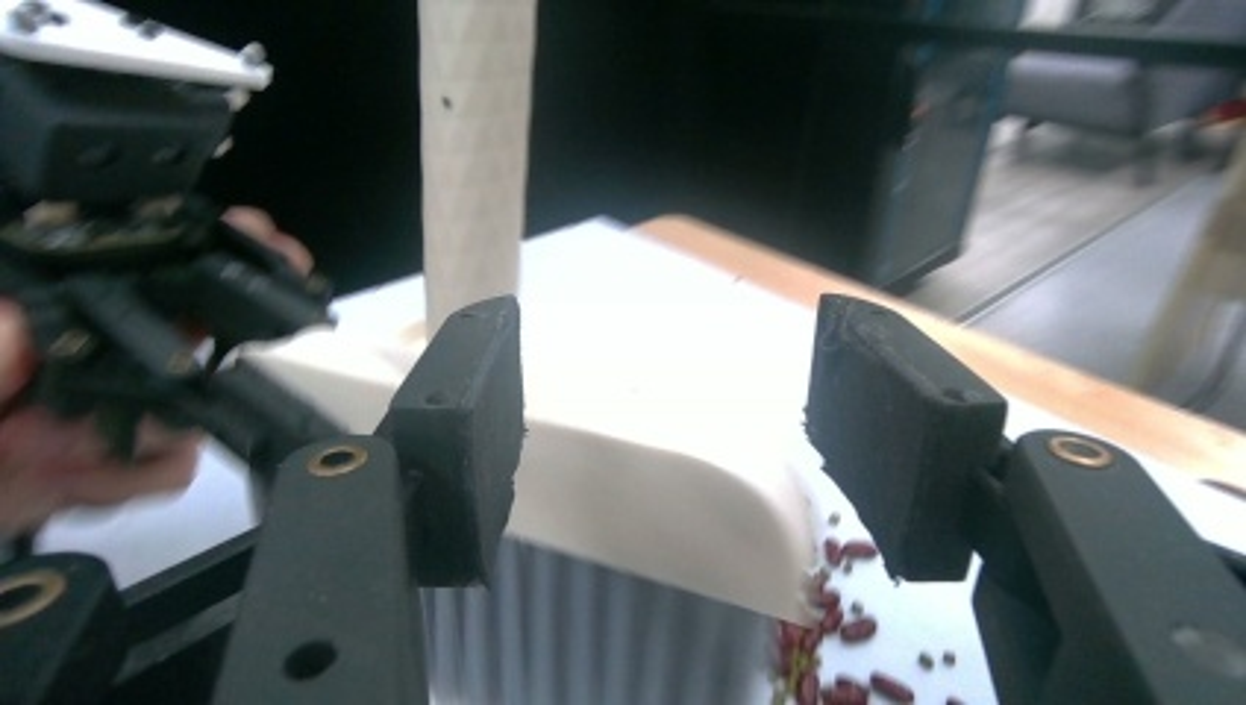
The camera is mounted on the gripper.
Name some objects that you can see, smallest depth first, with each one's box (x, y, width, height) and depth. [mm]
1. red bean: [840, 617, 39, 26]; 272 mm
2. red bean: [840, 540, 39, 18]; 308 mm
3. gray chair: [1002, 0, 244, 182]; 2706 mm

